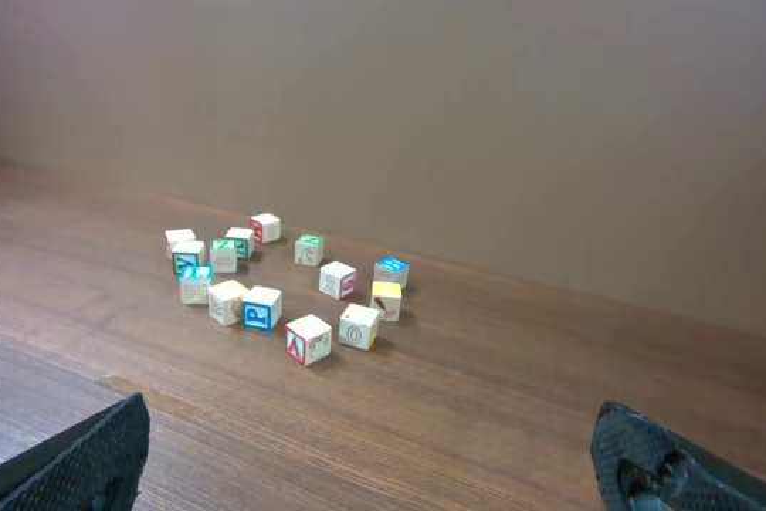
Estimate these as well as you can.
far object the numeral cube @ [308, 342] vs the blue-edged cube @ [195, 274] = blue-edged cube
